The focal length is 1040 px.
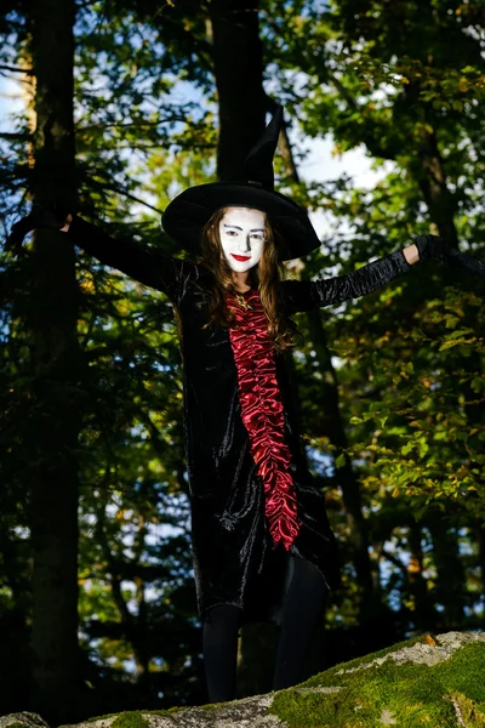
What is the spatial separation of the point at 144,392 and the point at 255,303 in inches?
162

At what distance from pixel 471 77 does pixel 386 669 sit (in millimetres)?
6691

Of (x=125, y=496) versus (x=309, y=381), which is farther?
(x=309, y=381)

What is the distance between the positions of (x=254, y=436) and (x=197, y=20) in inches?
401

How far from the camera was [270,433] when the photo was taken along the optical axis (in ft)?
15.1

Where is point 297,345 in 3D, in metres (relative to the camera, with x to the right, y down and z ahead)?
(0.27, -0.09, 5.06)

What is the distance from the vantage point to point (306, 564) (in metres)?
4.50

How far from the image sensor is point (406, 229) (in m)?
16.7

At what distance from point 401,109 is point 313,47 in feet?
17.5

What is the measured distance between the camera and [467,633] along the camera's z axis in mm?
4156

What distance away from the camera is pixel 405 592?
1396cm

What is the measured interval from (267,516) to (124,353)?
4.49m

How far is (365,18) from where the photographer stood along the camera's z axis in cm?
1262

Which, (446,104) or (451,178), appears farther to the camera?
(451,178)

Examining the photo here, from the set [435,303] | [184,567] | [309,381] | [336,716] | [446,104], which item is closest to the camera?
[336,716]

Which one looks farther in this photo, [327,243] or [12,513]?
[327,243]

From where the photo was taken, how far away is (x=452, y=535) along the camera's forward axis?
18.9 m

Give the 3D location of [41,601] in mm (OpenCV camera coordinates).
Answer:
(-1689, 1995, 8734)

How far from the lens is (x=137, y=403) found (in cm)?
896

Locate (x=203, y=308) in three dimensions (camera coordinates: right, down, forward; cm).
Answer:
(-18, -26, 481)

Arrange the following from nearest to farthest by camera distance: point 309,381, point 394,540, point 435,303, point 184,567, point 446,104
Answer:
point 435,303 < point 446,104 < point 184,567 < point 309,381 < point 394,540

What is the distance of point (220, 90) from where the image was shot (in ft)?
27.3

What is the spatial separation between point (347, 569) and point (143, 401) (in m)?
10.1
